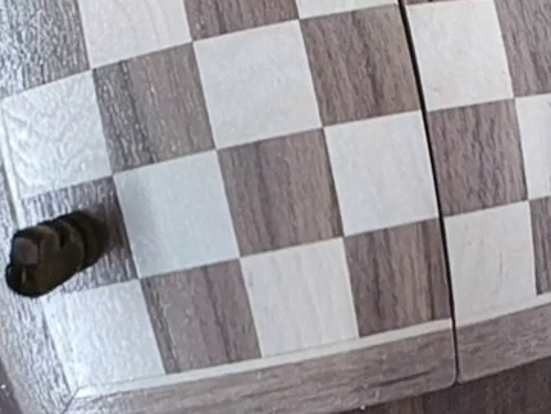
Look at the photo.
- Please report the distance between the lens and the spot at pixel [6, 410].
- About 17.4 cm from the camera.
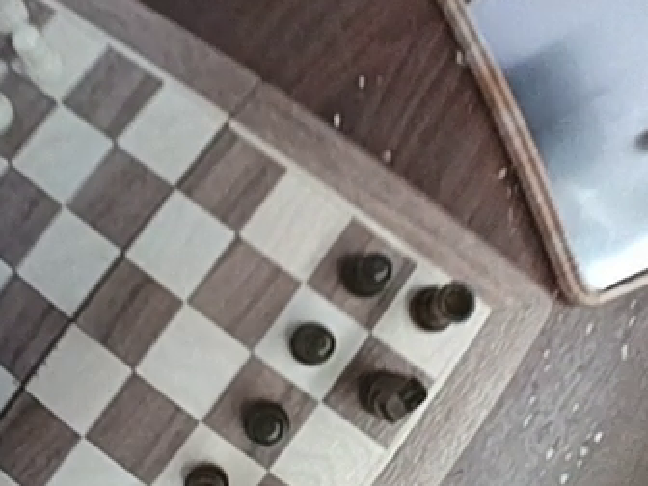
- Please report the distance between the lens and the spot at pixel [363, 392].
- About 22.7 cm from the camera.
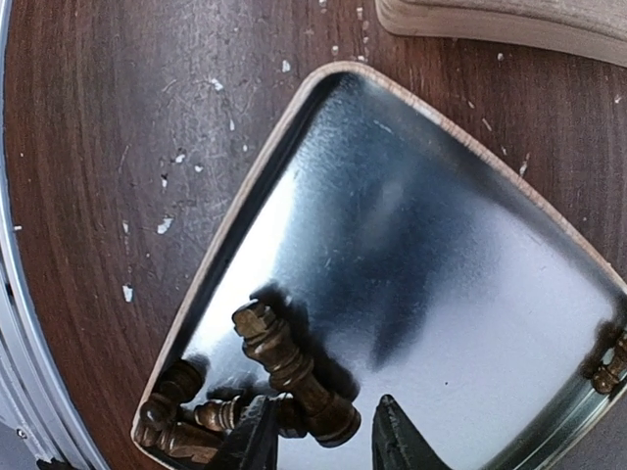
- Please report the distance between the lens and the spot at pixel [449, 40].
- About 8.1 cm from the camera.
